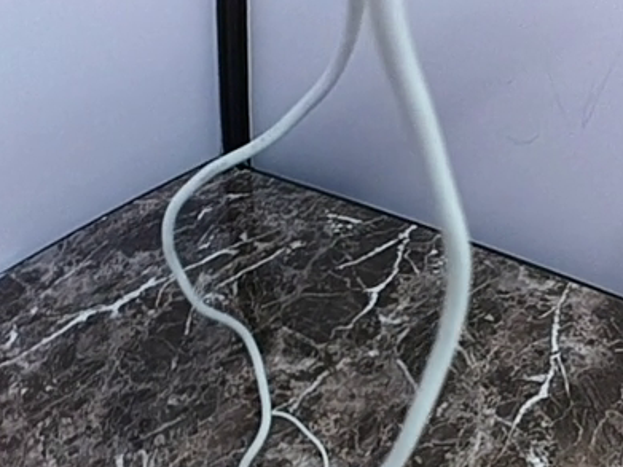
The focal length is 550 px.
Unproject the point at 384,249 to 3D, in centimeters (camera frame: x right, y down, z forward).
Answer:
(7.2, 1.6, 53.6)

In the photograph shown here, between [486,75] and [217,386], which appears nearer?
[217,386]

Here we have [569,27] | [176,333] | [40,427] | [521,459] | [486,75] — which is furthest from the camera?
[486,75]

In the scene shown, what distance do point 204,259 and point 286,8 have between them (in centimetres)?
33.8

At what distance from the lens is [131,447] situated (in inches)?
13.09

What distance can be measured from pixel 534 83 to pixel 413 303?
0.257 m

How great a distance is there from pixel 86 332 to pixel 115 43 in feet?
1.092

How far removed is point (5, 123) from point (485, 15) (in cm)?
49.7

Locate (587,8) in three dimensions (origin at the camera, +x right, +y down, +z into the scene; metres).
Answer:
(0.254, -0.218, 0.443)

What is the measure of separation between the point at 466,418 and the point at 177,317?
0.245 meters

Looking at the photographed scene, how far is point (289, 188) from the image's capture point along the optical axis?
64.8 centimetres

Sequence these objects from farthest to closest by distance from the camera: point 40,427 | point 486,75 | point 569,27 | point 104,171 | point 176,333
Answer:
point 104,171 → point 486,75 → point 569,27 → point 176,333 → point 40,427

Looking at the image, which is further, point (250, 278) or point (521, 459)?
point (250, 278)

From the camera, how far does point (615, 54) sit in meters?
0.444

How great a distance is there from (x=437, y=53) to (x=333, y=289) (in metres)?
0.281

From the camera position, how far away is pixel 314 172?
73.4 cm

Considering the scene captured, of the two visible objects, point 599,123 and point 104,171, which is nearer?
point 599,123

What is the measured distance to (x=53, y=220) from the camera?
1.905 ft

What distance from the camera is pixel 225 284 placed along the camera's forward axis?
486mm

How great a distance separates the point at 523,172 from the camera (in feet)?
1.821

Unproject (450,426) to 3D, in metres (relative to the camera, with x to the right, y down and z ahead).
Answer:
(0.093, 0.130, 0.346)

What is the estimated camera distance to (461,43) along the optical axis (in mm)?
537

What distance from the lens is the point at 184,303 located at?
0.463 meters
